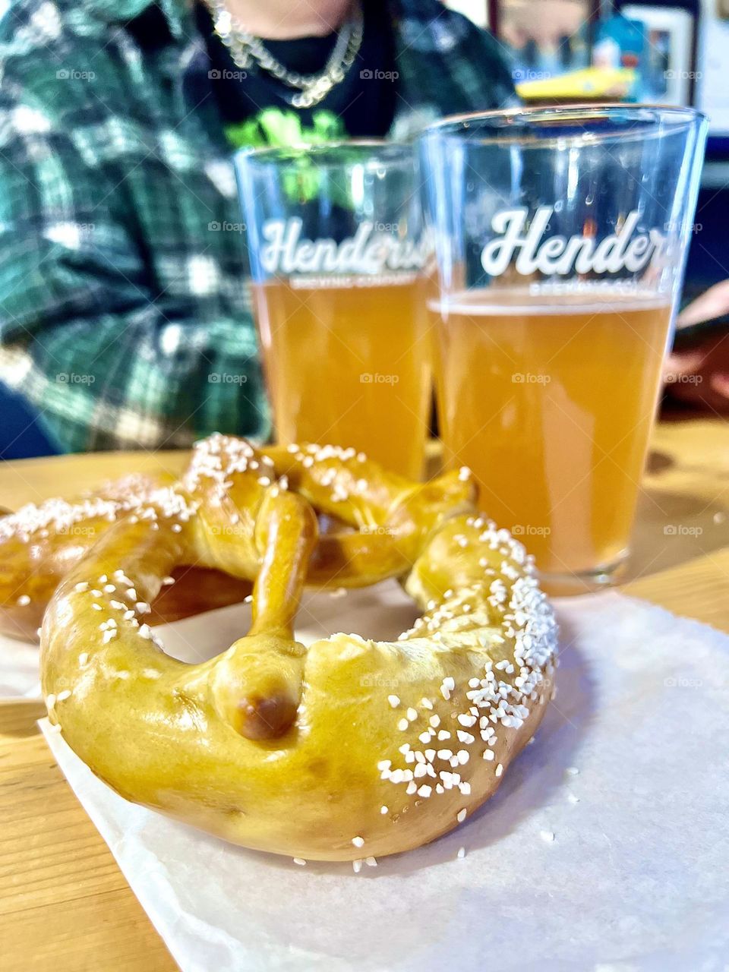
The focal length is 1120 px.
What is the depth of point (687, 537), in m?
0.417
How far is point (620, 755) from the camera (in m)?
0.288
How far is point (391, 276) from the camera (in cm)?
42.0
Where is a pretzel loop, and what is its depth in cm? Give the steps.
Location: (291, 697)
Edge pixels: (42, 650), (551, 666)
Size in the image = √((551 - 42)² + (666 - 650)²) = 509 px
Actual size ≈ 12.2 cm
Depth = focal length × actual size / size in the image = 1120 × 12.2 / 509 = 26.8 cm
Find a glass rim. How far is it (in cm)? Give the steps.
Location: (566, 115)
Edge pixels: (421, 134), (705, 115)
Size in the image = √((705 - 421)² + (134 - 115)²) = 285 px
Actual size ≈ 8.7 cm
Depth = focal length × actual size / size in the image = 1120 × 8.7 / 285 = 34.2 cm
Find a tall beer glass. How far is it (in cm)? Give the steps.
Location: (558, 311)
Edge pixels: (550, 579), (566, 109)
Size in the image = √((566 - 550)² + (579 - 109)²) = 470 px
Actual size ≈ 15.2 cm
Depth = focal length × actual size / size in the image = 1120 × 15.2 / 470 = 36.2 cm
